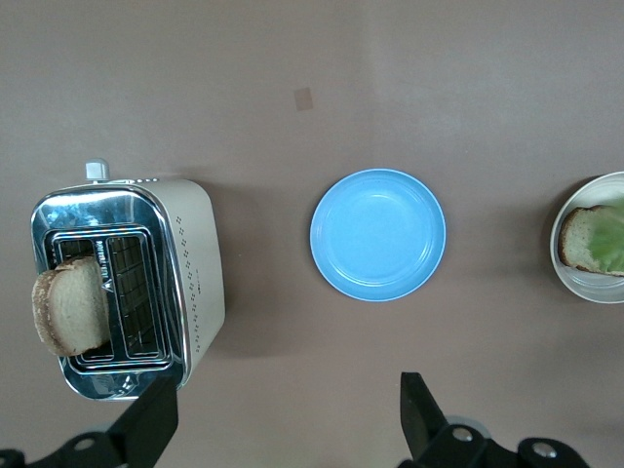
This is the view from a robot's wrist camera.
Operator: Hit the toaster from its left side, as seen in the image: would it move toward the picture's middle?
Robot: yes
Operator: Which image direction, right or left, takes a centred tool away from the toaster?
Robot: right
